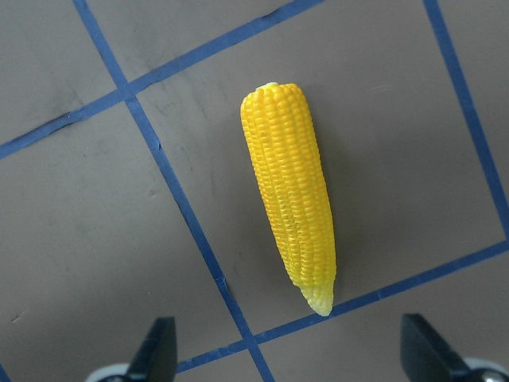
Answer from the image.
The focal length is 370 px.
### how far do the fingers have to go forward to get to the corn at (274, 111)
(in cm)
9.6 centimeters.

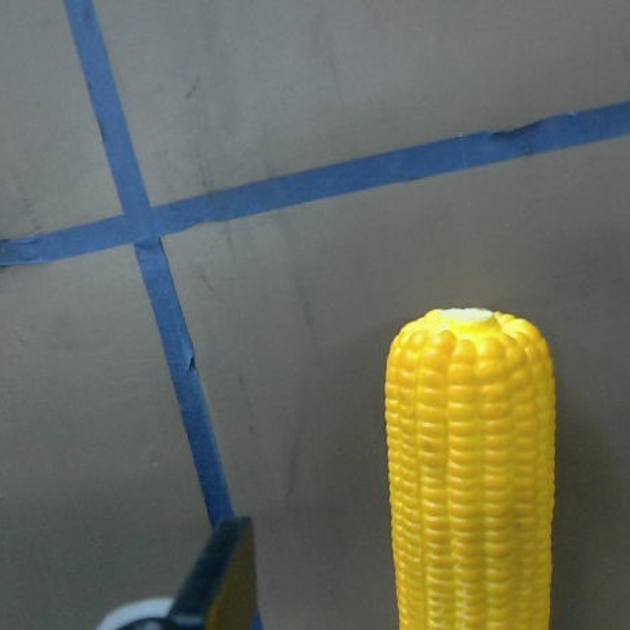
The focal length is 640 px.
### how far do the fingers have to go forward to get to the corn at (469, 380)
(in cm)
1.0 centimeters.

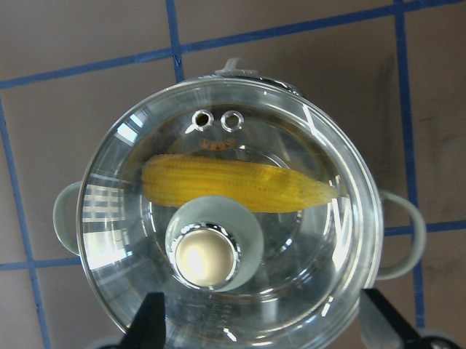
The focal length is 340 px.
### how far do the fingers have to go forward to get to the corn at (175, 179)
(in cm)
15.5 centimeters.

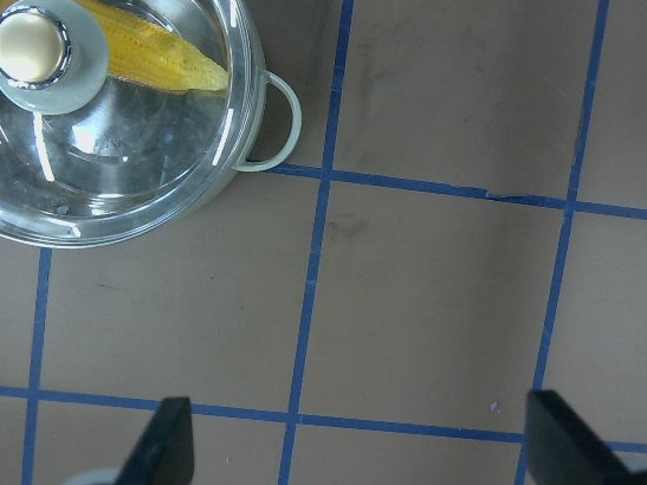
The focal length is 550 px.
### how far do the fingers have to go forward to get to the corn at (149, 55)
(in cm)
24.9 centimeters.

